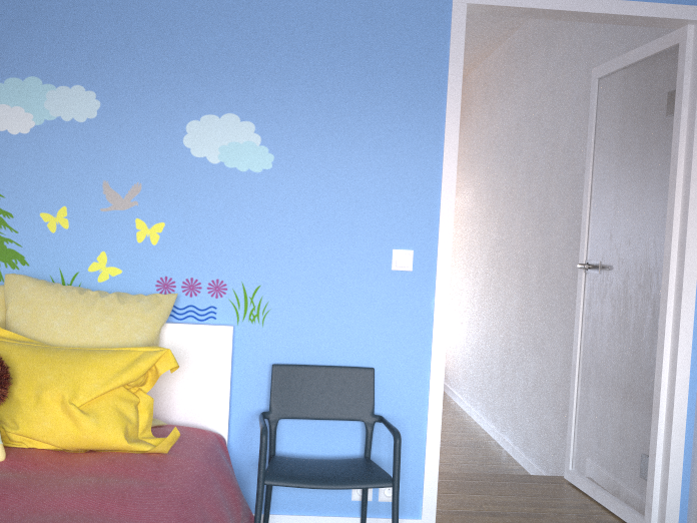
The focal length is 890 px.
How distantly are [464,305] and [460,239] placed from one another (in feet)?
2.34

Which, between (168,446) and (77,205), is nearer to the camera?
(168,446)

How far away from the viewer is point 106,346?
2.99 m

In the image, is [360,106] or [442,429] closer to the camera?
[360,106]

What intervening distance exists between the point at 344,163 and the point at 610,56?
2058 millimetres

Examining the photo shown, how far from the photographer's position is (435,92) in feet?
11.2

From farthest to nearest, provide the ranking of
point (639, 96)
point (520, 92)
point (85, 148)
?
point (520, 92), point (639, 96), point (85, 148)

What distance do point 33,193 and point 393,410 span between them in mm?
1587

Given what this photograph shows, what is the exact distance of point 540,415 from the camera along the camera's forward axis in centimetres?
559

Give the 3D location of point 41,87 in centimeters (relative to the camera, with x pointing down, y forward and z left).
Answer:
(-64, 331, 114)

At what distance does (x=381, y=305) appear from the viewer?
342cm

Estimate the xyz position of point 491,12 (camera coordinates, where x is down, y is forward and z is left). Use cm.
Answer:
(-97, 351, -56)

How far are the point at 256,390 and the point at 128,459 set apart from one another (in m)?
0.86

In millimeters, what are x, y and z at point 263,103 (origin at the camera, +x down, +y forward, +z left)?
(-595, 3369, 319)

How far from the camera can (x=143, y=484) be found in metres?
2.39

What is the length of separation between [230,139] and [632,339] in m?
1.93

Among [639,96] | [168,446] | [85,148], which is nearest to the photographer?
[168,446]

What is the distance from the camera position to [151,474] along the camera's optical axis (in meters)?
2.50

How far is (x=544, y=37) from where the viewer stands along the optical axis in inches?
237

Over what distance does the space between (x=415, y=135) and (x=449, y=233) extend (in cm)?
40

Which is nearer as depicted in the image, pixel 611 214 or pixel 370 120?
pixel 370 120

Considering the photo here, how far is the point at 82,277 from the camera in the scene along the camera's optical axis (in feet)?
10.9

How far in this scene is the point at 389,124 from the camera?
3.40 meters
